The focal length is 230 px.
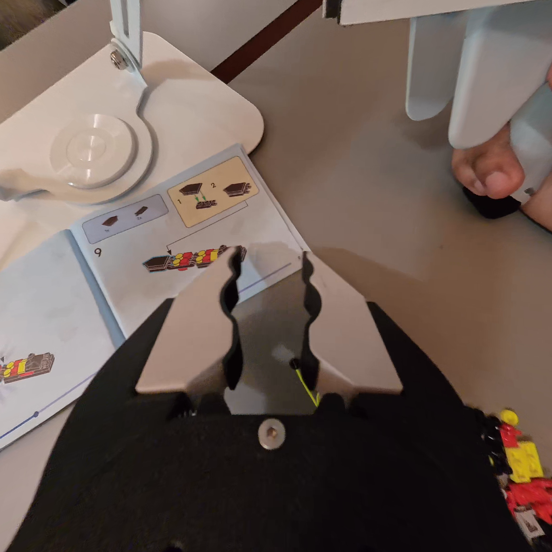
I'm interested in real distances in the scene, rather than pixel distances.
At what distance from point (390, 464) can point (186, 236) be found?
16.1 centimetres

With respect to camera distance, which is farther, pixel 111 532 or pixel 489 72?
pixel 489 72

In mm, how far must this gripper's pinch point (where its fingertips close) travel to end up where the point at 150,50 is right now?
216

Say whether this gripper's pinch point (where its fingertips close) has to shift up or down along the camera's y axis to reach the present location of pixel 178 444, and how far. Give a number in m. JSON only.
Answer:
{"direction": "down", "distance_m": 0.050}

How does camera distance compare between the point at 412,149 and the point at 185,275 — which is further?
the point at 412,149

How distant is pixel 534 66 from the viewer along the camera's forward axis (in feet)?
0.259

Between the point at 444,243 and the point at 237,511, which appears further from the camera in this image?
the point at 444,243

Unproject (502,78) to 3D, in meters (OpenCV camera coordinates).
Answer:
(0.079, -0.069, 0.081)

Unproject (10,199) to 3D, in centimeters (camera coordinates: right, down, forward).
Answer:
(-19.1, -5.5, 16.7)

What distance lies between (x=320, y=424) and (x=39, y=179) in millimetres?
241

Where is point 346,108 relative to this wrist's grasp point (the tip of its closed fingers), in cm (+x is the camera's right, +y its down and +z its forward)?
(5.7, -12.2, 3.6)

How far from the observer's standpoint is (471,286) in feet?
0.510

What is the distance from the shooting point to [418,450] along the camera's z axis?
0.167ft

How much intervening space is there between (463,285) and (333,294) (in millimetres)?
117

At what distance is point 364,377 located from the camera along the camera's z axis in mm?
66

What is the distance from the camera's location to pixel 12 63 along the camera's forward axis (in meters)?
0.203

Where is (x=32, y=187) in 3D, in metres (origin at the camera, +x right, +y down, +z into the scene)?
(-0.177, -0.064, 0.168)

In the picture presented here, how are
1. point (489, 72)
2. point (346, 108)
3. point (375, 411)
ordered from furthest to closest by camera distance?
1. point (346, 108)
2. point (489, 72)
3. point (375, 411)

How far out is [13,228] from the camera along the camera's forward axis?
0.166m

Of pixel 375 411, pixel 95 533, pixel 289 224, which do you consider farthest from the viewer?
pixel 289 224

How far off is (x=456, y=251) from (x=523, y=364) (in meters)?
0.080

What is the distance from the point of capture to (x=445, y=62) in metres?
0.106

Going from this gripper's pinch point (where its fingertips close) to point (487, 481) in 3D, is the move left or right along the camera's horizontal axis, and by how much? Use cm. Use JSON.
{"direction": "right", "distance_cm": 4.3}

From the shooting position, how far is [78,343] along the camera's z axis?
0.488 feet

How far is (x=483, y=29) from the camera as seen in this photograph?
0.232 ft

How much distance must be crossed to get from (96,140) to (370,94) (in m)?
0.218
